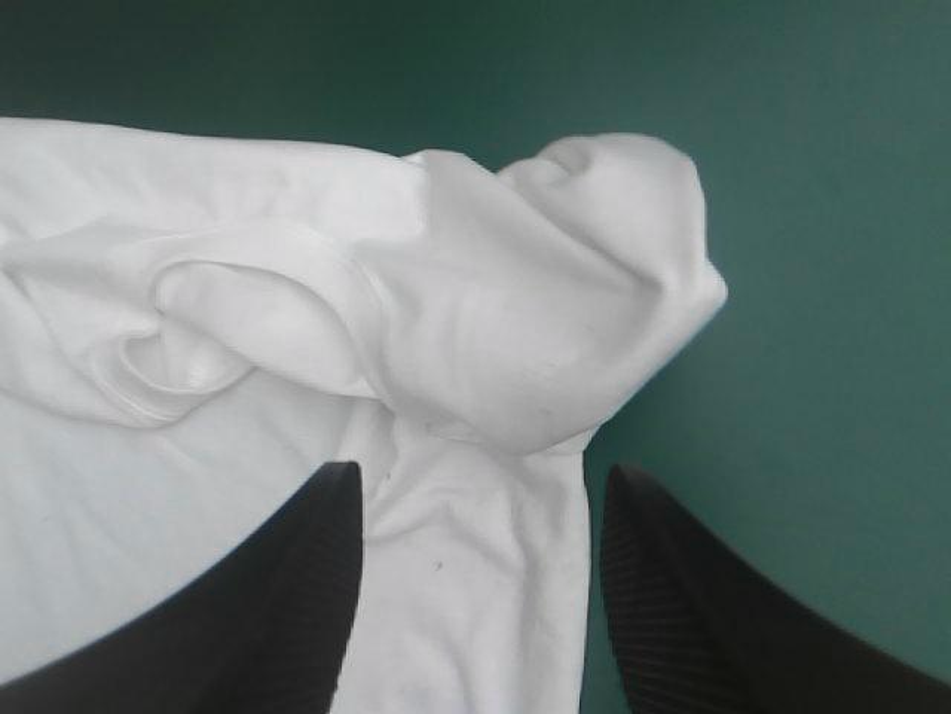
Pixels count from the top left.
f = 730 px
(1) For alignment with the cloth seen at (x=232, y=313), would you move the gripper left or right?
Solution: left
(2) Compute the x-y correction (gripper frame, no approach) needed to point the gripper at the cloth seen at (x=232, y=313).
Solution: left by 10.3 centimetres, down by 3.3 centimetres
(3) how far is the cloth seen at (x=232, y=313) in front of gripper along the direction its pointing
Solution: 18.8 centimetres
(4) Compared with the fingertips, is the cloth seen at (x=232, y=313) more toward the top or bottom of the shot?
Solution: top
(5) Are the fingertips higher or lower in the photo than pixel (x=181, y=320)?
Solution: lower
